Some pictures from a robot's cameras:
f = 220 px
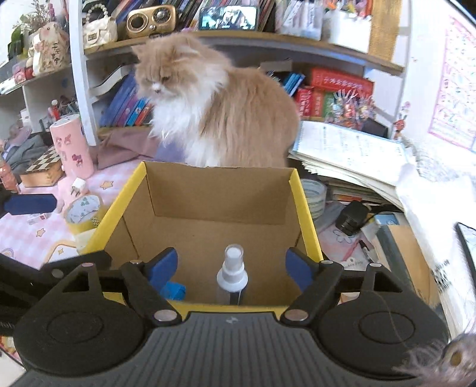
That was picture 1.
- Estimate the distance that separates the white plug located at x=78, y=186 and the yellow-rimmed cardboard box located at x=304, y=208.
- approx 46.5 cm
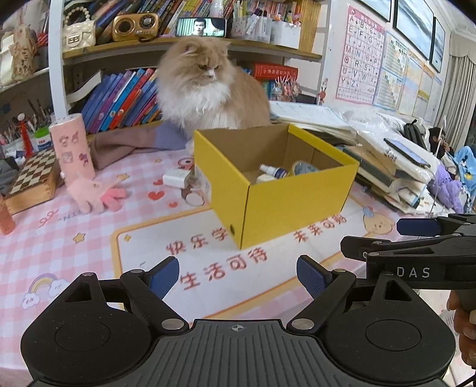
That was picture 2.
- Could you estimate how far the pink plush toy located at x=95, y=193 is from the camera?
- I'd estimate 39.2 cm.
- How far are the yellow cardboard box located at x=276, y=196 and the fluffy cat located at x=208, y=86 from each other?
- I get 31.5 cm.
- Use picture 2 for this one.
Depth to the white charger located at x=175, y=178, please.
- Close to 44.0 cm.
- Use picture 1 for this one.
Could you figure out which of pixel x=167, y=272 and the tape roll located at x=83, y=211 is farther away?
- The farther one is the tape roll located at x=83, y=211.
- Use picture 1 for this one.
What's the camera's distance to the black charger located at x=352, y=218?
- Roughly 36.4 cm from the viewpoint.
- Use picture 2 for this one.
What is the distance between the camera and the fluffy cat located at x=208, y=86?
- 44.3 cm.
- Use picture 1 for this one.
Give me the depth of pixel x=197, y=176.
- Roughly 33.9 cm.
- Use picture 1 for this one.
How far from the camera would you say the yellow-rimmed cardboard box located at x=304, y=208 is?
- Close to 25.8 cm.
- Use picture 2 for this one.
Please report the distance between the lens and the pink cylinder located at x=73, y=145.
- About 37.2 cm.
